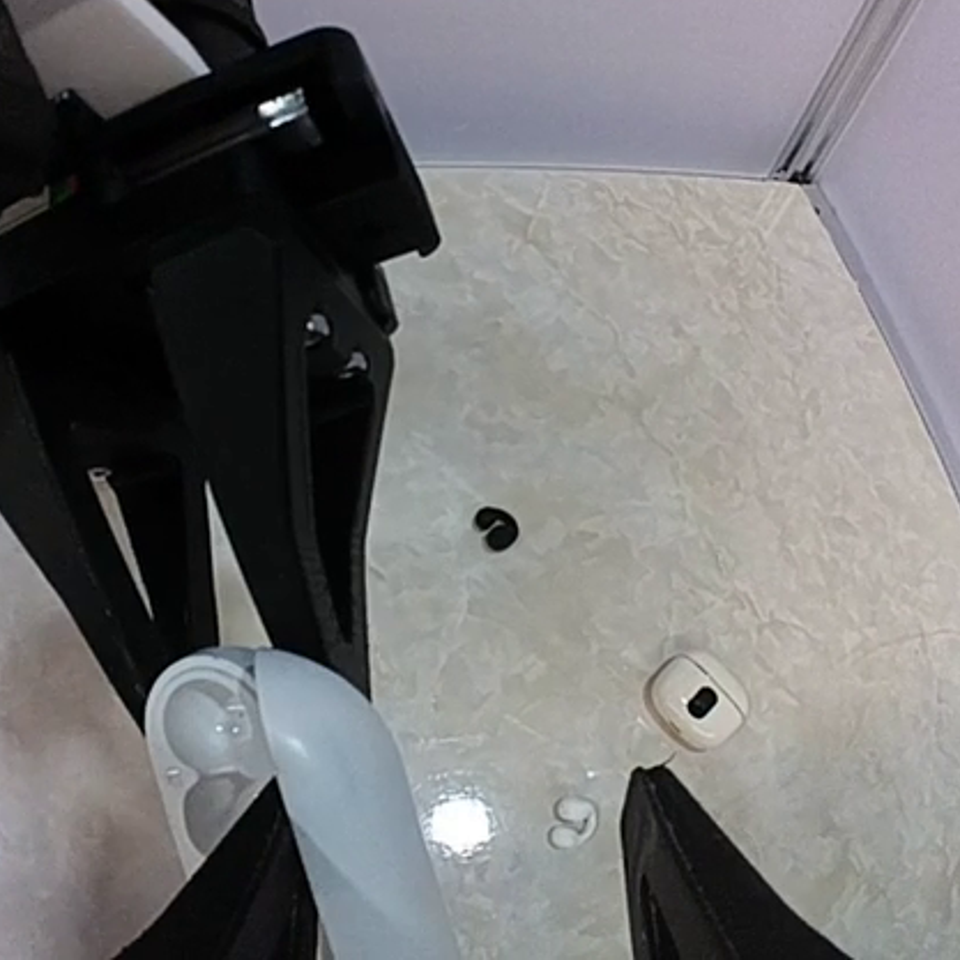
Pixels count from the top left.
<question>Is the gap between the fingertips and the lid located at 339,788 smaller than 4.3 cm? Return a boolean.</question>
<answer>True</answer>
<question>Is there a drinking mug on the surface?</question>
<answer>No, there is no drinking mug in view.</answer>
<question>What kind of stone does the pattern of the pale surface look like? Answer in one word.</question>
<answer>Marble</answer>
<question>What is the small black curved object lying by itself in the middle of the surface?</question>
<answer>It looks like a black clip-on earbud.</answer>
